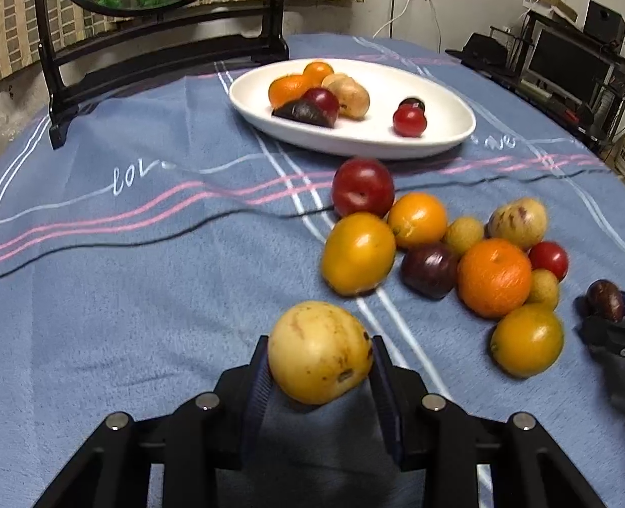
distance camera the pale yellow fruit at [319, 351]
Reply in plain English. Along the camera's viewing axis, the pale yellow fruit at [319, 351] is 0.094m out.
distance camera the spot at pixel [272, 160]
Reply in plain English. Along the camera's viewing axis, the spot at pixel [272, 160] is 0.236m out.
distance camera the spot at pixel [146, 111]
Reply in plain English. Along the camera's viewing axis, the spot at pixel [146, 111] is 0.299m out.
